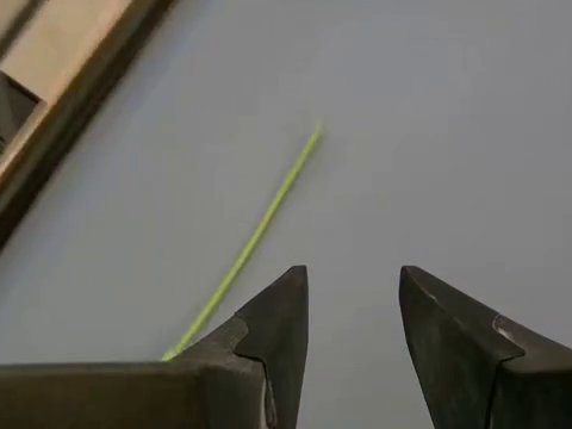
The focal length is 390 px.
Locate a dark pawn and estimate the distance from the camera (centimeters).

no dark pawn in view

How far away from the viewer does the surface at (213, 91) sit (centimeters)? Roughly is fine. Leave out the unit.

29

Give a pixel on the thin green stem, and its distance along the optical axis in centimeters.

(256, 240), 25cm

